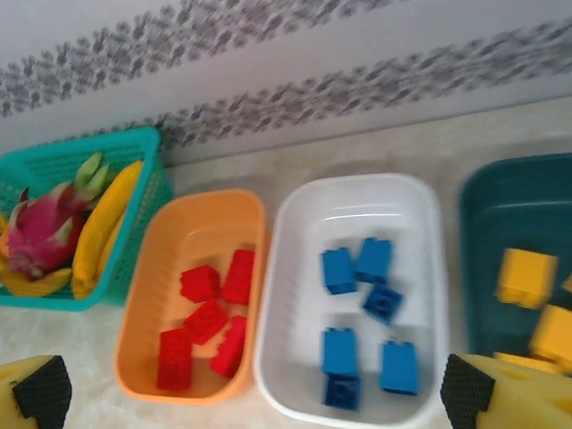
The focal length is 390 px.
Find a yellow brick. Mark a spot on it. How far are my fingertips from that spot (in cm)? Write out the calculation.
Where the fingertips would meet: pixel (258, 375), depth ~ 9.3 cm
Yellow brick: pixel (526, 273), depth ~ 33.9 cm
Ahead = object depth - fingertip depth = 33.9 - 9.3 = 24.6 cm
Right of the fingertips ~ 23.9 cm
Down from the fingertips ~ 0.5 cm
Straight-line distance = sqrt(ahead**2 + right**2 + down**2) = sqrt(24.6**2 + 23.9**2 + 0.5**2) = 34.3 cm
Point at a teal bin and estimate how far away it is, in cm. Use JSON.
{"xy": [39, 168], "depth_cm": 66.8}
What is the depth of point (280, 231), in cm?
43.8
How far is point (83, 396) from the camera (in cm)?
49.3
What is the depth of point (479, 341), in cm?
35.3
